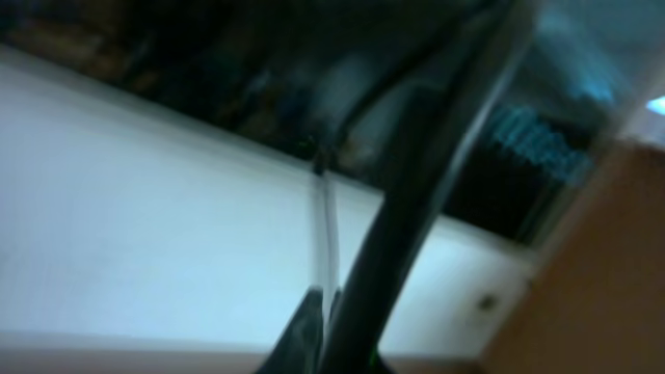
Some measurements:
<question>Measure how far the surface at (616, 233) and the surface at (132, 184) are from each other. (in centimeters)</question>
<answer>102.7cm</answer>
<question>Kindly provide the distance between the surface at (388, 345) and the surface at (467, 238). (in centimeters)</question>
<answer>34.9cm</answer>
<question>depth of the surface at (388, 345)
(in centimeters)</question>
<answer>87.4cm</answer>
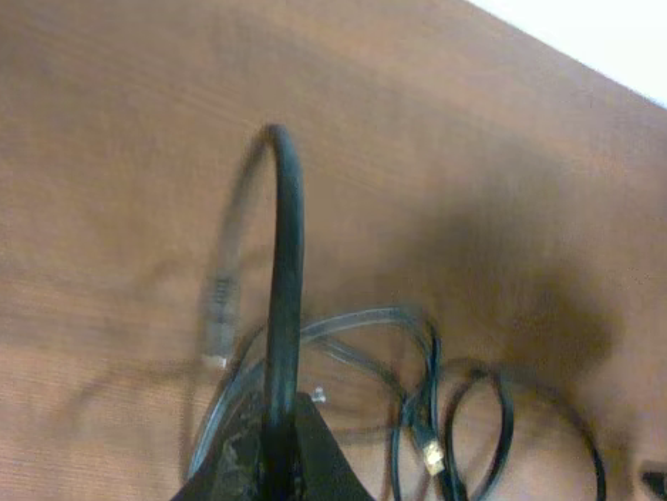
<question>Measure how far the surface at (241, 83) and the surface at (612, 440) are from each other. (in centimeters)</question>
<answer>43.9cm</answer>
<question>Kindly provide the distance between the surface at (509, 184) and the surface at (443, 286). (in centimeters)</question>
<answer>13.5cm</answer>
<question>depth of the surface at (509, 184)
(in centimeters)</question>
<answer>45.0cm</answer>
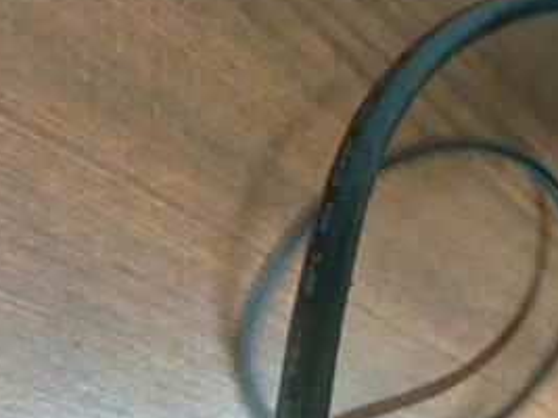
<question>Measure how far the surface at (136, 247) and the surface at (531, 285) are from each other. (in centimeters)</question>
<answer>17.8cm</answer>
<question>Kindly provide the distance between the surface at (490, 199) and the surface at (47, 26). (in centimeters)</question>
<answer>17.8cm</answer>
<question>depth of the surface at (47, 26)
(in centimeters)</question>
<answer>19.0cm</answer>
